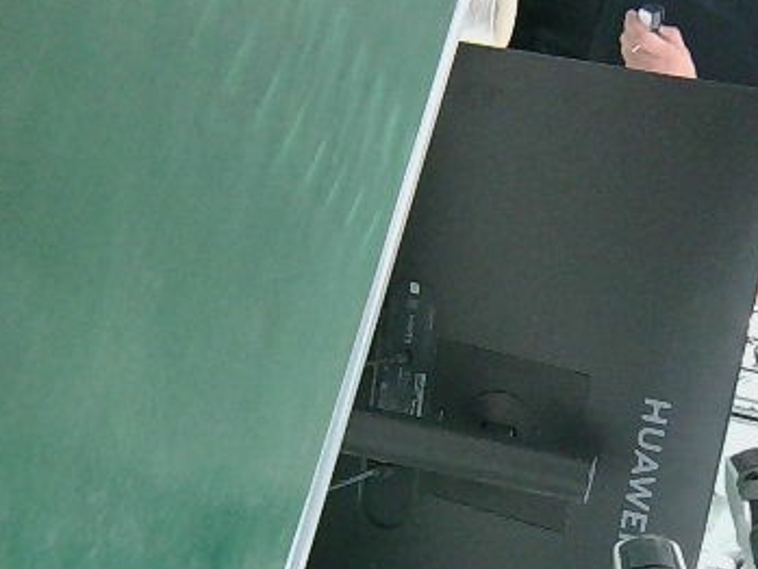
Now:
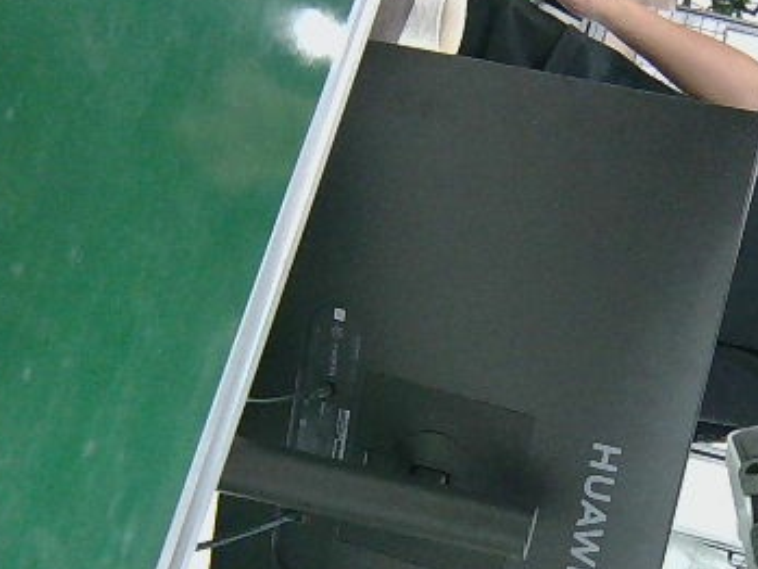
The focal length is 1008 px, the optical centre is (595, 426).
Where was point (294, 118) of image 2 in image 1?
[406, 127]
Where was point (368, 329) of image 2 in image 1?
[440, 301]
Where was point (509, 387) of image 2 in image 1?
[568, 350]
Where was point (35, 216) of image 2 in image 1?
[250, 214]
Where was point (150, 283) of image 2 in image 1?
[314, 261]
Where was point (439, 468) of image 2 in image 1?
[507, 424]
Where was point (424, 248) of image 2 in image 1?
[490, 226]
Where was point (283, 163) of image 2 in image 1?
[398, 164]
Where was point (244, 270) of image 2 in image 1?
[371, 249]
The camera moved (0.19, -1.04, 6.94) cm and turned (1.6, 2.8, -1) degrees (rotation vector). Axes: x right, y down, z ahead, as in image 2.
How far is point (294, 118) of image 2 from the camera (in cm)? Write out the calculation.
Same point in image 1: (406, 127)
Lens distortion: small
With the camera's turn undone = (406, 127) rotated by (-1.6, -2.8, 1) degrees = (361, 151)
Shift in x = 361 - 294 = 67 px
Pixels from centre = 361 - 595 = -234 px
Depth = (focal length * move right - pixels from centre * move ahead) / shift = (1008 * 0.19 - (-234) * 6.94) / 67 = (191.52 - (-1623.96)) / 67 = 1815.48 / 67 = 27.1 cm
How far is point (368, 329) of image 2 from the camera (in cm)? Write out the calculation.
Same point in image 1: (440, 301)
Lens distortion: small
With the camera's turn undone = (440, 301) rotated by (-1.6, -2.8, 1) degrees = (392, 325)
Shift in x = 392 - 368 = 24 px
Pixels from centre = 392 - 595 = -203 px
Depth = (focal length * move right - pixels from centre * move ahead) / shift = (1008 * 0.19 - (-203) * 6.94) / 24 = (191.52 - (-1408.82)) / 24 = 1600.34 / 24 = 66.7 cm
